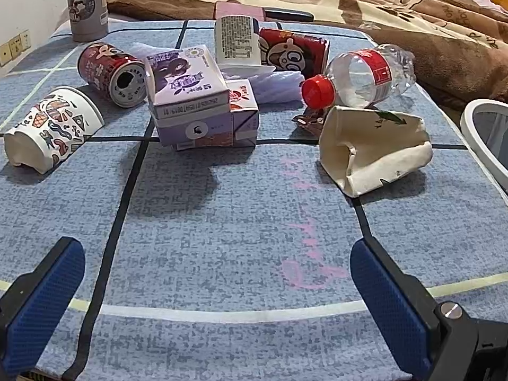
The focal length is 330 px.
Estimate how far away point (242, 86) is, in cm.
27.3
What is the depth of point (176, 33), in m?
0.493
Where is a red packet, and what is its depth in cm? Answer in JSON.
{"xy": [292, 52], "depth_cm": 34.7}
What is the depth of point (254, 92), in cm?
30.4
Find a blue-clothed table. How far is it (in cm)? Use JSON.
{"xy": [221, 232], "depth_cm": 19.6}
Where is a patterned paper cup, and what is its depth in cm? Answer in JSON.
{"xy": [54, 129], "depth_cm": 24.0}
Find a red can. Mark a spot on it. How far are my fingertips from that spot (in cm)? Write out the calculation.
Where the fingertips would meet: at (216, 231), depth ≈ 13.1 cm
Red can: at (112, 73), depth ≈ 28.4 cm
Ahead = object depth − fingertip depth = 28.4 − 13.1 = 15.3 cm
Right of the fingertips ≈ -9.5 cm
Down from the fingertips ≈ -10.2 cm
Total distance = √(ahead² + right² + down²) = √(15.3² + (-9.5)² + (-10.2)²) = 20.7 cm
